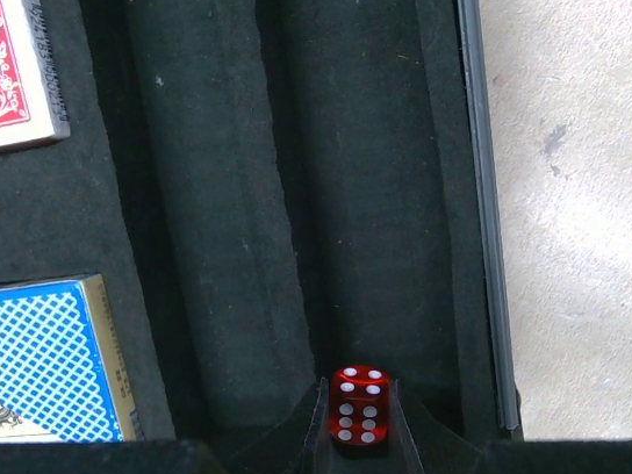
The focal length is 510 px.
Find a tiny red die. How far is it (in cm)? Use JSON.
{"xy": [360, 383], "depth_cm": 14.4}
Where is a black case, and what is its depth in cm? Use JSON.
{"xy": [265, 184], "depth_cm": 14.2}
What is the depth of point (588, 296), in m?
0.184
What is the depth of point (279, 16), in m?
0.146
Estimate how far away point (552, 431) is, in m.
0.197
